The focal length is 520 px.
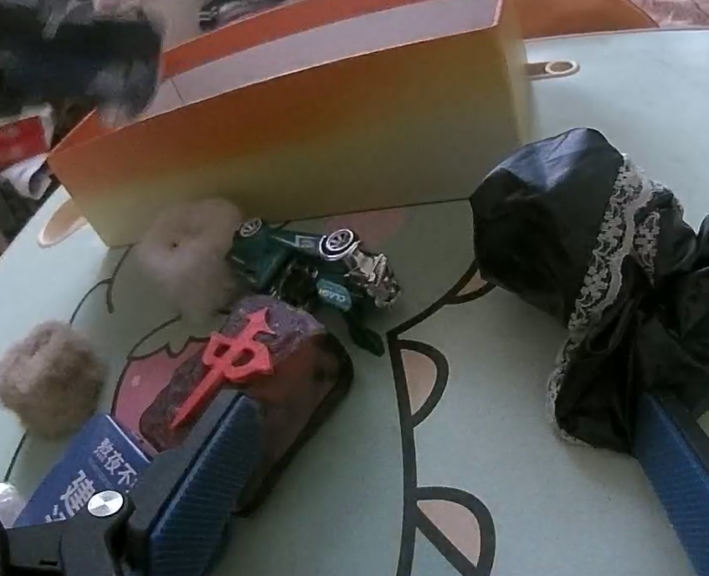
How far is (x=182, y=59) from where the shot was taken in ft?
1.069

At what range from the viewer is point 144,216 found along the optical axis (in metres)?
0.249

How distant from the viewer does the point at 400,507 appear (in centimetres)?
12.1

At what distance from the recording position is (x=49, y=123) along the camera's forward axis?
4.849 ft

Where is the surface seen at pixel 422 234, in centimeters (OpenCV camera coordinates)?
(2.5, -2.0, 19.1)

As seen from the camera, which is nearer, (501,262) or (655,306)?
(655,306)

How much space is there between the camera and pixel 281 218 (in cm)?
22.5

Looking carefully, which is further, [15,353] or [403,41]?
[403,41]

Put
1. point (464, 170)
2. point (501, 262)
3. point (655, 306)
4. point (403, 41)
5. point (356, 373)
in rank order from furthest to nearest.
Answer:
point (403, 41), point (464, 170), point (356, 373), point (501, 262), point (655, 306)

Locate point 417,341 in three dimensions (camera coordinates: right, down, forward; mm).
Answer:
(19, 16, 157)

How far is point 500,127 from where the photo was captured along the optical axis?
172mm

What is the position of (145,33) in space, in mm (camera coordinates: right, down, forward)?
(-77, -86, 154)

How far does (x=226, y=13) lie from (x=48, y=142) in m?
0.741

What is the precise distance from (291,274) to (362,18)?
18.7 cm

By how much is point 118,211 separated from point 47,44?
5.01 inches

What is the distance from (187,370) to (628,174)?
0.424 feet

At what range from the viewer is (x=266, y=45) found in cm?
30.5

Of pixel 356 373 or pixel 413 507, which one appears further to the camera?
pixel 356 373

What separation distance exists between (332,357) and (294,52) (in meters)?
0.229

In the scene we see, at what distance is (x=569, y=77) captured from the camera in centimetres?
24.1

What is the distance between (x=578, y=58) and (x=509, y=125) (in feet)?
0.434

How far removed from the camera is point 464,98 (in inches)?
6.59

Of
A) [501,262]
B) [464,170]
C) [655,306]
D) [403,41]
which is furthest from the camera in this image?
[403,41]
